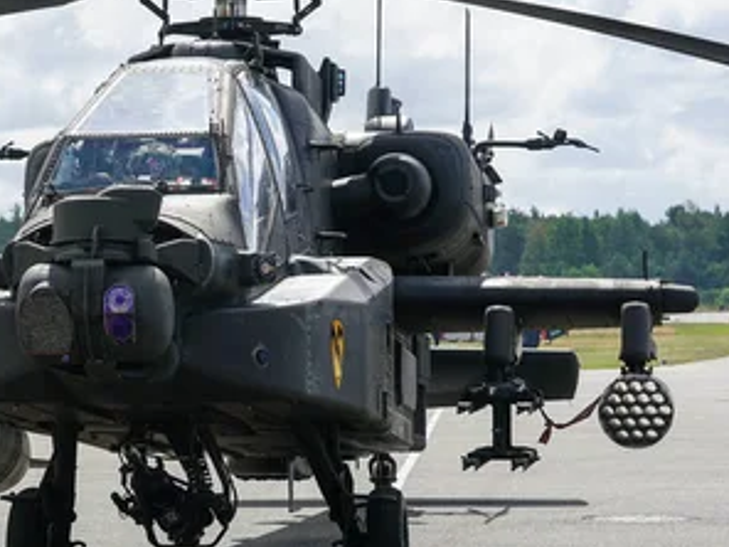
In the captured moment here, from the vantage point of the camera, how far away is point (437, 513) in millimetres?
19584

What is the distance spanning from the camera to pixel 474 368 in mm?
17662

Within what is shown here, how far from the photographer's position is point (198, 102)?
13.0m

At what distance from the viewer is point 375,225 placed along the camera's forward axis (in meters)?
15.6

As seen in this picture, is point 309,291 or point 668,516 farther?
point 668,516

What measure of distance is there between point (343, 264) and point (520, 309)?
1712 millimetres

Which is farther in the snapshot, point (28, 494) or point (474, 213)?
point (474, 213)

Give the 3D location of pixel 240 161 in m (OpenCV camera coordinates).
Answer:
(-0.73, -0.65, 12.86)

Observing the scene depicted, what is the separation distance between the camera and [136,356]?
11.1m

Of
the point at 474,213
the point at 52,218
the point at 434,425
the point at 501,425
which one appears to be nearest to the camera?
the point at 52,218

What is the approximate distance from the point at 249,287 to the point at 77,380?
1.13 m

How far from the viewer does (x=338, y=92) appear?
53.7 feet

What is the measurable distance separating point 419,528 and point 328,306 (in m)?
6.20

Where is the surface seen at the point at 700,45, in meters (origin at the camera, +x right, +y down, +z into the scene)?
(2.15, -1.46, 14.20)

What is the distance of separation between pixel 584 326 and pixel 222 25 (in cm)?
330

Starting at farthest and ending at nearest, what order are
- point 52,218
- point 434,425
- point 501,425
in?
1. point 434,425
2. point 501,425
3. point 52,218

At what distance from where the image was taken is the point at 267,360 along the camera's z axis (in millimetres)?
11681

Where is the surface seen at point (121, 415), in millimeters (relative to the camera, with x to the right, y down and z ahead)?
(-1341, 784, 12158)

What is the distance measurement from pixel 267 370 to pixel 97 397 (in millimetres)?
916

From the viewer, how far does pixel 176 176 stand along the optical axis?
12549 mm

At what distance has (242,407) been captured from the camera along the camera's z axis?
39.3 ft

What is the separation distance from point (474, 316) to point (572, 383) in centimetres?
231

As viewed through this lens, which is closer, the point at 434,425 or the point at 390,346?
the point at 390,346
